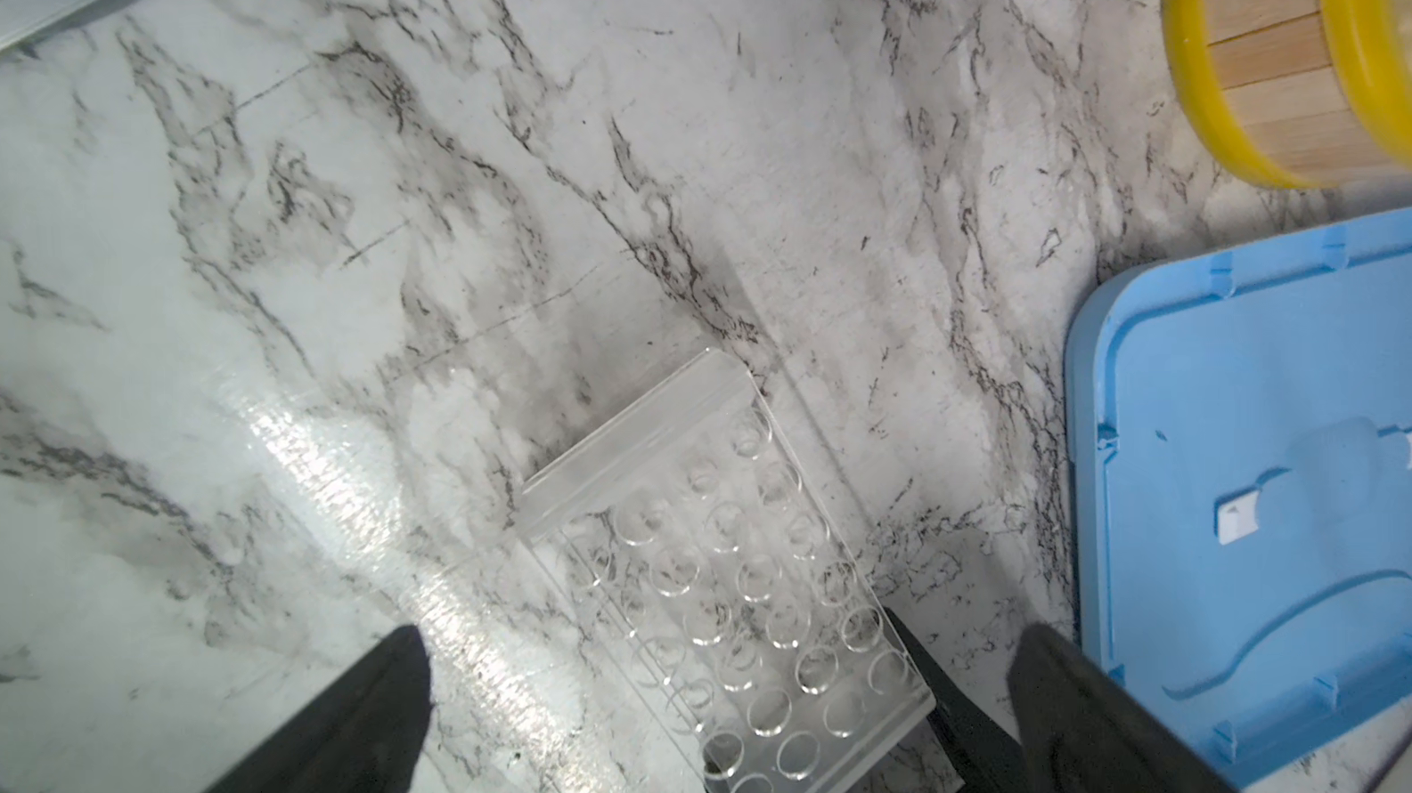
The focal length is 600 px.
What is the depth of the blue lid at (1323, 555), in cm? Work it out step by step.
Actual size ≈ 24.8 cm
Endpoints: (1302, 231), (1336, 736)
Size in pixels = √((1336 − 1302)² + (736 − 231)²) = 506 px
Distance from the camera = focal length × actual size / size in pixels = 600 × 24.8 / 506 = 29.4 cm
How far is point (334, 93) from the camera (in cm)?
16.5
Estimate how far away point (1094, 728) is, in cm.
7.3
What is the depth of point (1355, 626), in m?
0.318
